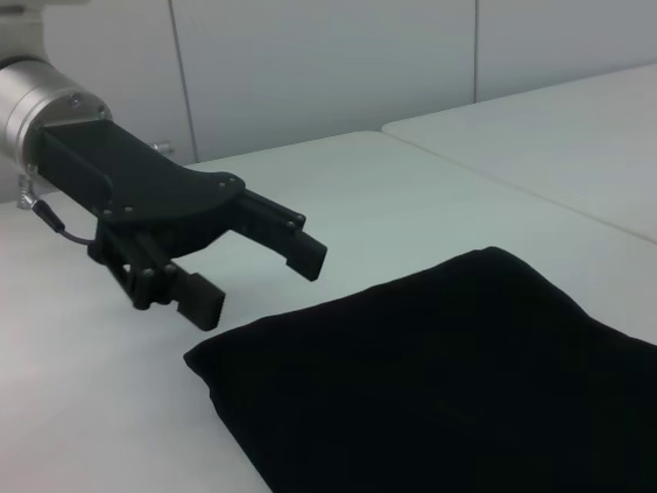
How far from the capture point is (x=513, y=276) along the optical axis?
1.601 feet

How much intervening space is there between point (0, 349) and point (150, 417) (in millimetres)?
143

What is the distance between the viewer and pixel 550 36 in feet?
3.29

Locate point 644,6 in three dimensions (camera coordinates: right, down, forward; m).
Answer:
(0.464, -0.352, 1.039)

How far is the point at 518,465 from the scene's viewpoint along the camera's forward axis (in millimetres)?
325

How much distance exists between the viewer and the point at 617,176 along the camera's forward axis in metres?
0.66

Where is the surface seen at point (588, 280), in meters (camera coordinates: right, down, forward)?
(0.176, 0.023, 0.479)

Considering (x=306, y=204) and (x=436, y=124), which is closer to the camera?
(x=306, y=204)

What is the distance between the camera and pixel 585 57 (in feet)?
3.41

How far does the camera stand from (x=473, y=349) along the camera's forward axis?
413mm

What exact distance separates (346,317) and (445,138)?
1.401 feet

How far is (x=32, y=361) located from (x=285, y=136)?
52.2 centimetres

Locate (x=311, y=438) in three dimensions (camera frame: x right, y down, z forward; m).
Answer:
(-0.008, 0.096, 0.353)

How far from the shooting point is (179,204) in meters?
0.35

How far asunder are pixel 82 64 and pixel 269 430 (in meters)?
0.56

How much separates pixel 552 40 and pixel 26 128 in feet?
2.71

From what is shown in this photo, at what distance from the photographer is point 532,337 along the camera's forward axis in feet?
1.37

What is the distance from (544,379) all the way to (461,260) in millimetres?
150

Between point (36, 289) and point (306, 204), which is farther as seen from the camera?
point (306, 204)

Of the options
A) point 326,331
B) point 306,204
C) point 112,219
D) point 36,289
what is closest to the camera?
point 112,219

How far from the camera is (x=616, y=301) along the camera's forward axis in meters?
0.45

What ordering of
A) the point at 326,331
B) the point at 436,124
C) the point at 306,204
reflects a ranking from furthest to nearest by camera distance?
the point at 436,124 > the point at 306,204 > the point at 326,331

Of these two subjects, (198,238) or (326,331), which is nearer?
(198,238)
